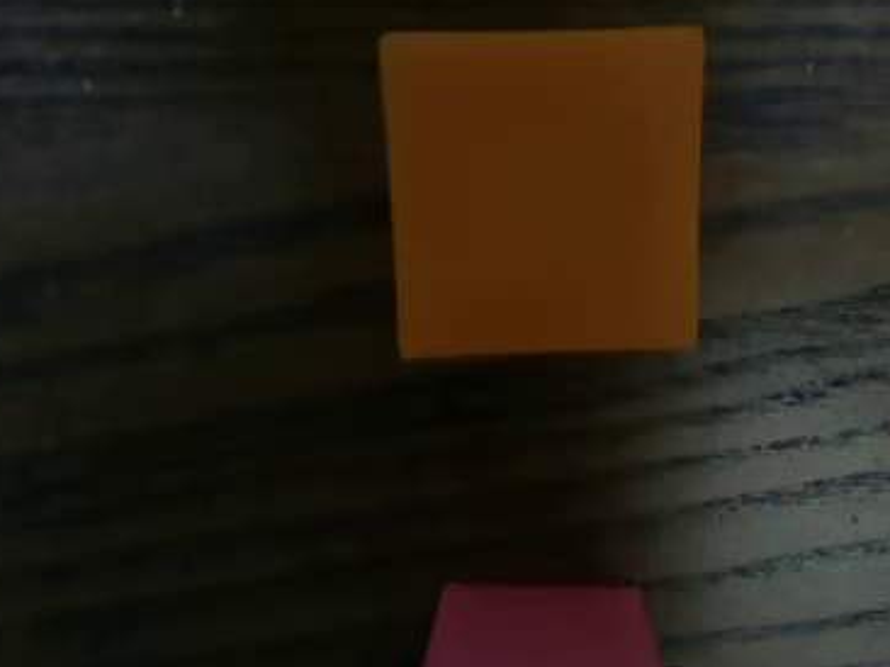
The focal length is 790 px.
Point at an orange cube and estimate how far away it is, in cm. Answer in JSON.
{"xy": [543, 120], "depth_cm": 6.2}
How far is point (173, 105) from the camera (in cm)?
8.5
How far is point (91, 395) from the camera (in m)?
0.093
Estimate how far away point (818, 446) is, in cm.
9.8
